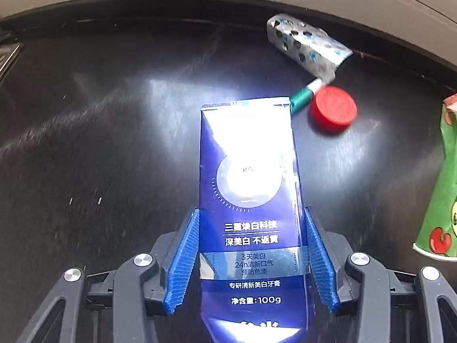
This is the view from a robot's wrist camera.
> Hooking the crumpled silver blister pack and towing it leftward across the picture would take it which way, toward the centre or away from the centre?
toward the centre
> Which object has less sideways clearance from the picture's left border, the red bottle cap at 333,110 or the blue toothpaste tube?
the blue toothpaste tube
> Of the blue toothpaste tube and the red bottle cap at 333,110, is the red bottle cap at 333,110 the one that isn't nearer the camera?
yes
> Which of the red bottle cap at 333,110 or the blue toothpaste tube does not have the other one to its left, from the camera's view?
the blue toothpaste tube
> Would shoving the crumpled silver blister pack rightward bring it closer to the middle of the picture?
no
